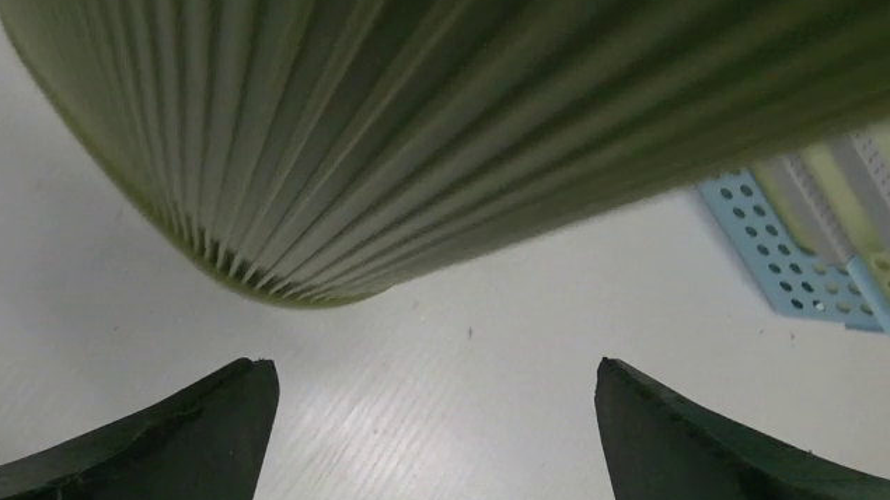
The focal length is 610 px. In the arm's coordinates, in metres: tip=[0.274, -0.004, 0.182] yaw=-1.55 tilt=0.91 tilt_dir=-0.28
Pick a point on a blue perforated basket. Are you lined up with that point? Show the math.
Blue perforated basket: pixel (816, 292)
Spot straight below the gripper: (320, 345)
Offset right in the image ≈ 0.283 m
Offset up in the image ≈ 0.031 m
Image right, in the arm's axes = (cos(yaw), sin(yaw)) = (cos(-1.55), sin(-1.55)) = (0.021, -1.000)
Image up, in the arm's axes = (-sin(yaw), cos(yaw)) = (1.000, 0.021)
Move = offset right * image right + offset up * image up = 0.283 * (0.021, -1.000) + 0.031 * (1.000, 0.021) = (0.037, -0.282) m
Target = tip + move = (0.274, -0.004) + (0.037, -0.282) = (0.311, -0.286) m
Length of the move = sqrt(0.037^2 + (-0.282)^2) = 0.284 m
Lined up (within 0.02 m)? 0.284 >= 0.02, so no
